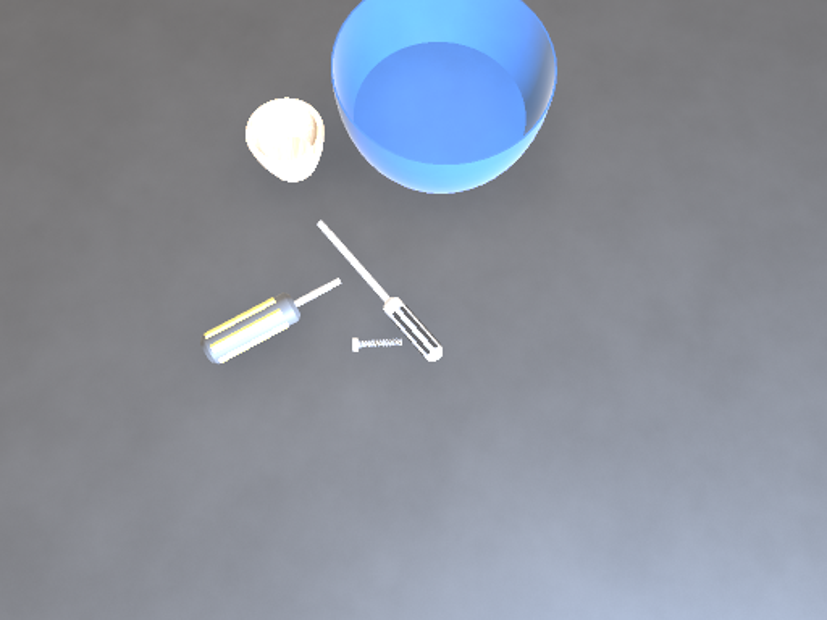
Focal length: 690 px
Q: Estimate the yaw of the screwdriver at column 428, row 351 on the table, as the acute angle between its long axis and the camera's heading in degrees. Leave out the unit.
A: 43
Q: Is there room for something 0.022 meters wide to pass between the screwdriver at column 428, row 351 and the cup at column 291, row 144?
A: yes
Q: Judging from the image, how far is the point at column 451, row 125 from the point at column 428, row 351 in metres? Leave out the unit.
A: 0.168
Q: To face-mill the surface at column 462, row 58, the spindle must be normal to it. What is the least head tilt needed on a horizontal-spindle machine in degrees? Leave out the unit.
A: 90
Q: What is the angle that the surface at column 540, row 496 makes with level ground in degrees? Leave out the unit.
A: 0
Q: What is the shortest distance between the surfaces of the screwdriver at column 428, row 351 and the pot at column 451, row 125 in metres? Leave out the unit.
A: 0.050
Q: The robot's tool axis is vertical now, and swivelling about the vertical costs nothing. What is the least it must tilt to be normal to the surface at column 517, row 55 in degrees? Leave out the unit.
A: 76
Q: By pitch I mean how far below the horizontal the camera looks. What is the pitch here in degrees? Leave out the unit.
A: 73
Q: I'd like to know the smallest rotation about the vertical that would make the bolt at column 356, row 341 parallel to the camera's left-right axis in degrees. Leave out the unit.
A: 3
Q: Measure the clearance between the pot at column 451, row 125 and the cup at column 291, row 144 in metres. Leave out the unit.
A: 0.012
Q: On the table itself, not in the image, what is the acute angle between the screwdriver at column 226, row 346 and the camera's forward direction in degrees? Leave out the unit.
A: 58
